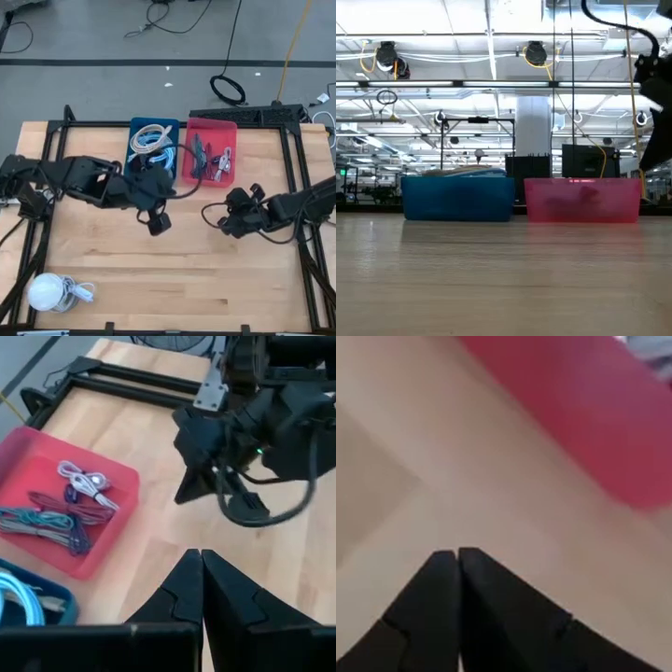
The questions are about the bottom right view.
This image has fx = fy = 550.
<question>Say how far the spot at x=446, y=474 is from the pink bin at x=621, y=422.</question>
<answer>0.064 metres.</answer>
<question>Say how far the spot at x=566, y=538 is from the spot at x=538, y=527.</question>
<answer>0.011 metres.</answer>
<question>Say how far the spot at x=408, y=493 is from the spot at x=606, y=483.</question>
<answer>0.072 metres.</answer>
